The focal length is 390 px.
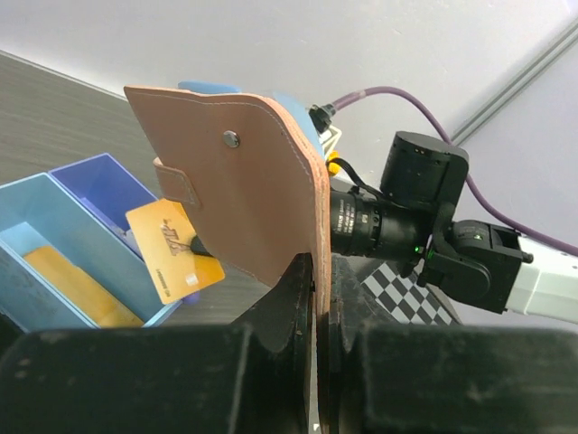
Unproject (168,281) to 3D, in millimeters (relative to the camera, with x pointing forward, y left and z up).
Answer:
(327, 97, -53)

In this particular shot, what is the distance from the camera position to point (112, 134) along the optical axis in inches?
22.30

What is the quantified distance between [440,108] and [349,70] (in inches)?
10.93

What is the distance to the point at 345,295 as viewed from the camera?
4.03 inches

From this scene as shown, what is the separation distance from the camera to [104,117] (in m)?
0.578

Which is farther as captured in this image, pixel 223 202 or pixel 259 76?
pixel 259 76

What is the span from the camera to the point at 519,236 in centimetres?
33.4

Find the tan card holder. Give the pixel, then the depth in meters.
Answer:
(241, 200), 0.163 meters

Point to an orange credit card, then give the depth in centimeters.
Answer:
(172, 249), 33.4 centimeters

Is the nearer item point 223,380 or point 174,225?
point 223,380

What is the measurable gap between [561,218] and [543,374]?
89.5 centimetres

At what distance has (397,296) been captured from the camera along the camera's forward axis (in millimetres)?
700

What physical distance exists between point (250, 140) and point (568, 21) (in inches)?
38.05

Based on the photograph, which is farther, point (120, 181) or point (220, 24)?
point (220, 24)

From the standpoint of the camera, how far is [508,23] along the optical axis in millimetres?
739

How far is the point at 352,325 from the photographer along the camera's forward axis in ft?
0.268

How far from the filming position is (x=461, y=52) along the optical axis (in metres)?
0.768

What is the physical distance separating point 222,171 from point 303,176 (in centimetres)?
5.2

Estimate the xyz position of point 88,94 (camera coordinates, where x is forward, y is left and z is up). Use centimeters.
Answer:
(59.1, 28.9, 17.8)
